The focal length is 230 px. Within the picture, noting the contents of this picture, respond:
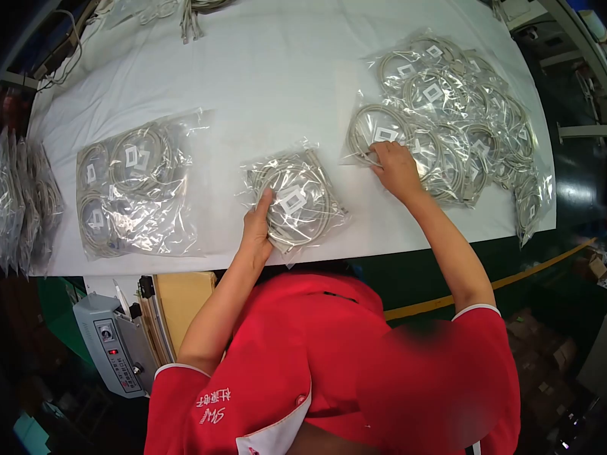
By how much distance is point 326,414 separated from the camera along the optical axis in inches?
5.29

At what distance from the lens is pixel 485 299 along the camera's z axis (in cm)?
25.2

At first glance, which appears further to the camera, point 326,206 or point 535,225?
point 535,225

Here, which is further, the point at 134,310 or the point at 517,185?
the point at 517,185

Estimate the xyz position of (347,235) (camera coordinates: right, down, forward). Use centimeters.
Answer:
(9.1, 1.6, 47.6)

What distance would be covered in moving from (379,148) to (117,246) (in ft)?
1.893

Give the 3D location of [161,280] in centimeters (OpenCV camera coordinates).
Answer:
(-36.1, 12.8, 50.0)

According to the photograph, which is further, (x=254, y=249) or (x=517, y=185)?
(x=517, y=185)

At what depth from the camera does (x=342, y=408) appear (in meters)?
0.138

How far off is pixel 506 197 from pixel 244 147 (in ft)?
2.341

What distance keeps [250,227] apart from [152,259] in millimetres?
262

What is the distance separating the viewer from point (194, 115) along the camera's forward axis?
1.262 feet

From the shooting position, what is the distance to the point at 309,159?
40.6 centimetres

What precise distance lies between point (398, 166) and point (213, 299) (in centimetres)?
36.9

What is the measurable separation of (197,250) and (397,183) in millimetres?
369

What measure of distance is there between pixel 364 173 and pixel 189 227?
34.9cm

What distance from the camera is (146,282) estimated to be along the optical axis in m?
0.462

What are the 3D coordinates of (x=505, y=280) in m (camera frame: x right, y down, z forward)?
(1.252, 0.318, 1.017)

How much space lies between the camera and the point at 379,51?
39.8cm

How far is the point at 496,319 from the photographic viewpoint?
198 mm

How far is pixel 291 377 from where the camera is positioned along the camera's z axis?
6.40 inches
